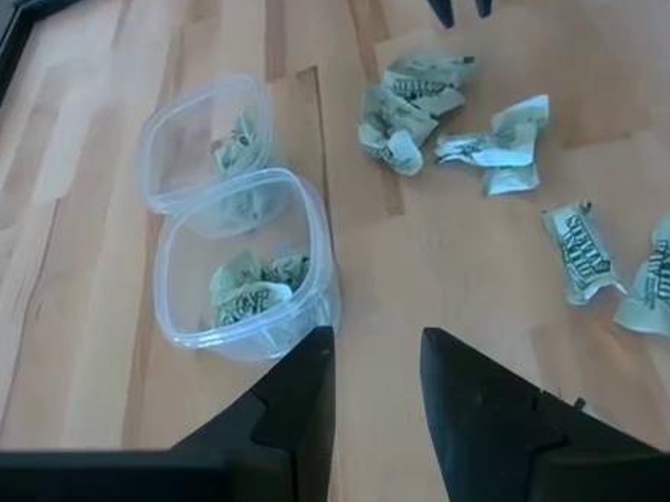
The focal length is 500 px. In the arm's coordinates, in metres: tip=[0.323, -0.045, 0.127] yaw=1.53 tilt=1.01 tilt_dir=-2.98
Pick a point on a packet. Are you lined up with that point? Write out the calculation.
Packet: at (657, 312)
Spot straight below the gripper: (451, 472)
Offset right in the image ≈ 0.092 m
Offset up in the image ≈ 0.052 m
Image right, in the arm's axes = (cos(yaw), sin(yaw)) = (cos(1.53), sin(1.53)) = (0.041, 0.999)
Image up, in the arm's axes = (-sin(yaw), cos(yaw)) = (-0.999, 0.041)
Move = offset right × image right + offset up × image up = 0.092 × (0.041, 0.999) + 0.052 × (-0.999, 0.041) = (-0.048, 0.094) m
Target = tip + move = (0.323, -0.045) + (-0.048, 0.094) = (0.275, 0.049) m
Distance to move = √((-0.048)² + 0.094²) = 0.106 m
Lined up (within 0.02 m)? 0.106 ≥ 0.02, so no
